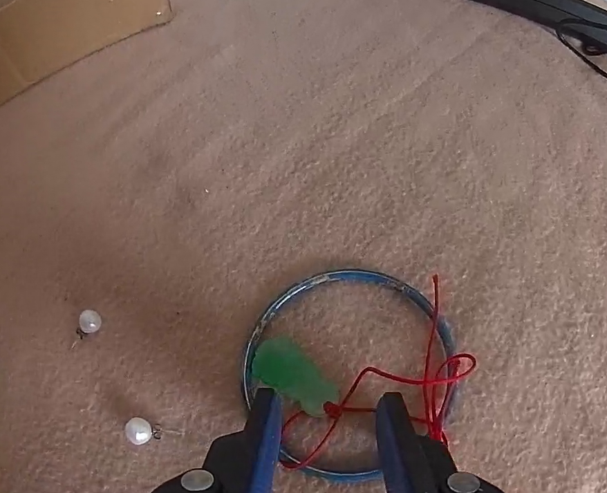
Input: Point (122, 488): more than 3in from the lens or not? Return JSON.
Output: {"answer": true}
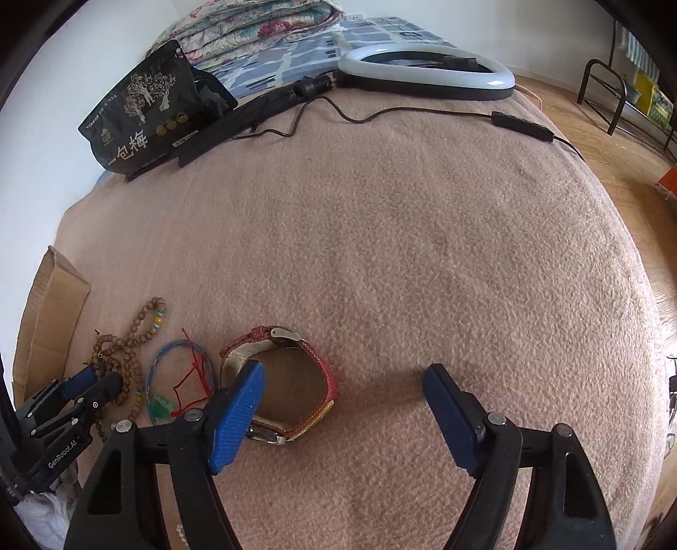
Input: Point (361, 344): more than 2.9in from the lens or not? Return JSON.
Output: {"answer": true}
